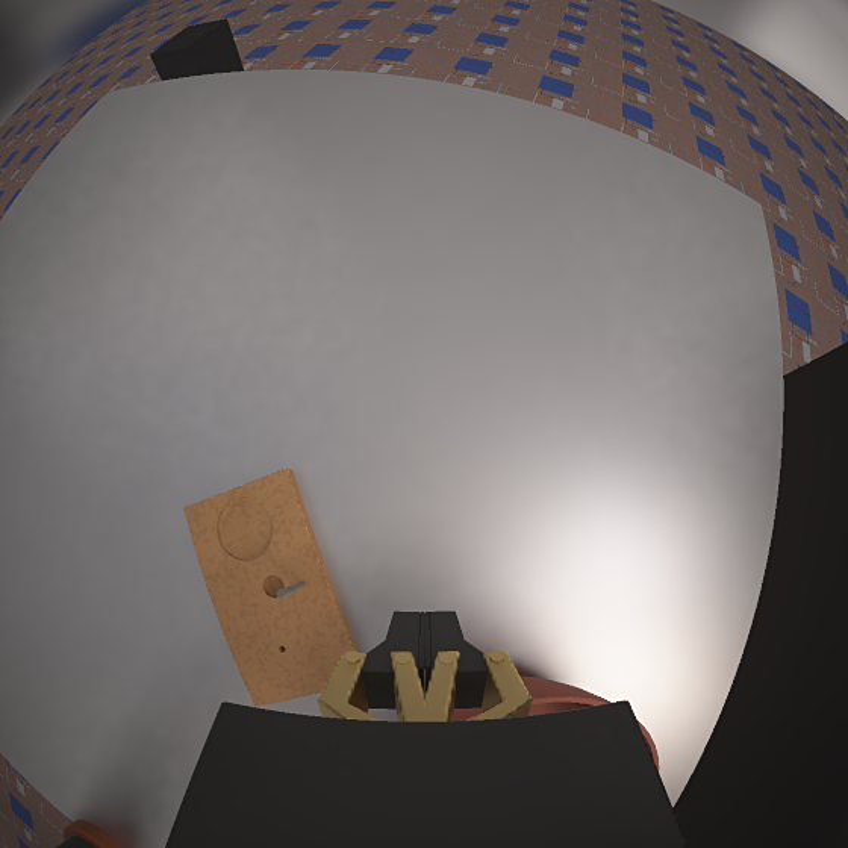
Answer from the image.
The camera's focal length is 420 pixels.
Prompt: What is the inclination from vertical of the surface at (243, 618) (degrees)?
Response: 90 deg

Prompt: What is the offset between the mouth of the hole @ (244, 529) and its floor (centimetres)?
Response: 0.4 cm

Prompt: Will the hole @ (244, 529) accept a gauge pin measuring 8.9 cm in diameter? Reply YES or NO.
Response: NO

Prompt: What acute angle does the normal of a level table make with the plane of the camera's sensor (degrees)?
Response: 76 deg

